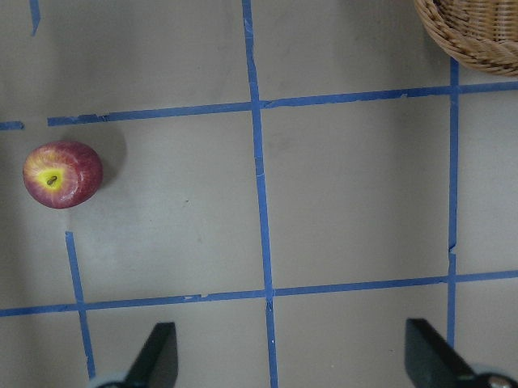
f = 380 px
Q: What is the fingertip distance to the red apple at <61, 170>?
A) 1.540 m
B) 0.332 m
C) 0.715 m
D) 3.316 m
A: B) 0.332 m
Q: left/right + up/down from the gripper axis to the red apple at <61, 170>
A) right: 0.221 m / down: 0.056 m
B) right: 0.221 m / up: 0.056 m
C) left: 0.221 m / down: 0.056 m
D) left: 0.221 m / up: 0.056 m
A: D) left: 0.221 m / up: 0.056 m
